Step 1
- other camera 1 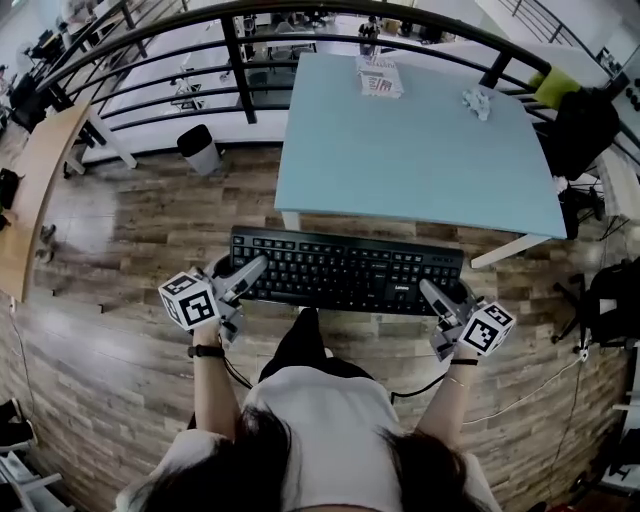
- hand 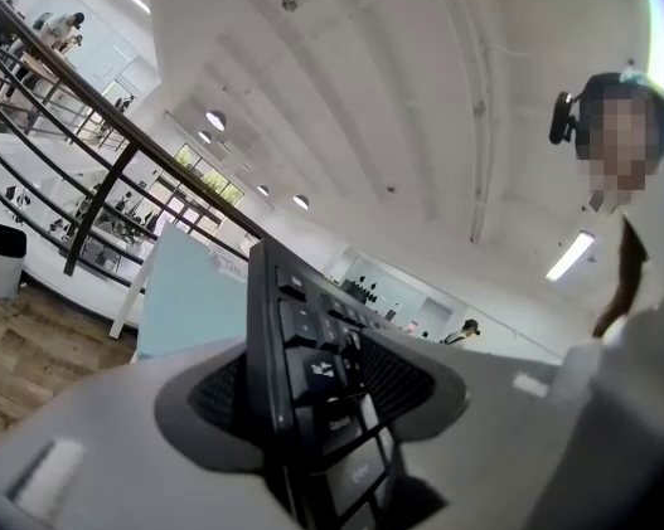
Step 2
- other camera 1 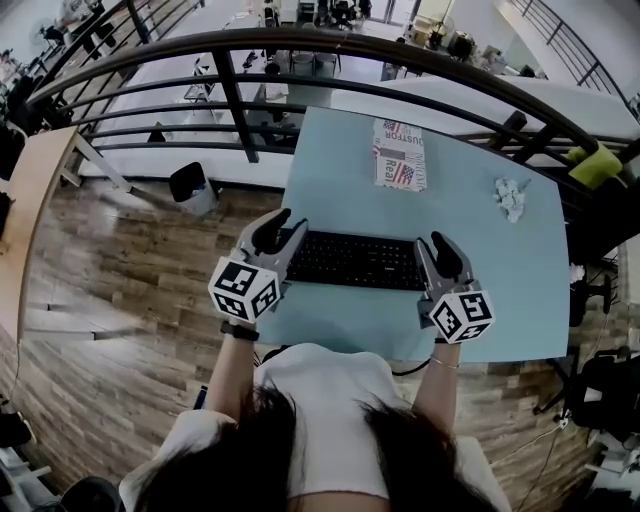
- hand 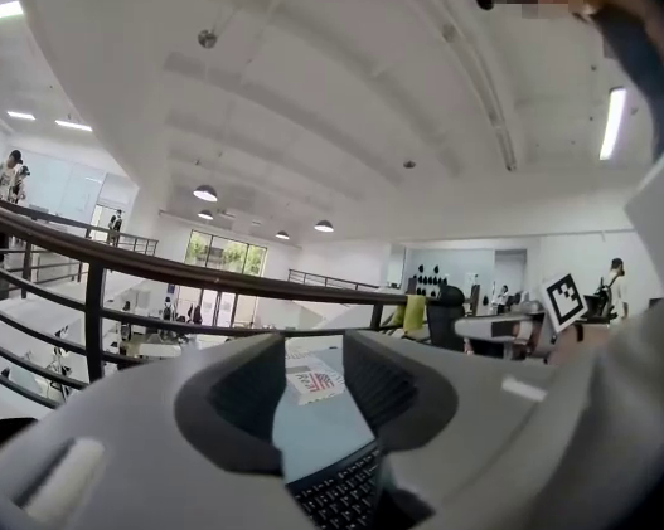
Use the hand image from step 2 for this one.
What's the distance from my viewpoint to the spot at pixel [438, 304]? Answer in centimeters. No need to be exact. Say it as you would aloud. one hundred forty-four centimetres
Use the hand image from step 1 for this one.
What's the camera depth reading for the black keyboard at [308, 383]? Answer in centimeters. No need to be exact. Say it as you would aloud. eight centimetres
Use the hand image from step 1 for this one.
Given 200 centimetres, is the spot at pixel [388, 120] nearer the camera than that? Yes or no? no
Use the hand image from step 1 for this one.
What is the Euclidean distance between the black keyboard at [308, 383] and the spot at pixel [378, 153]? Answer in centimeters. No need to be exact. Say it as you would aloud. four hundred nineteen centimetres
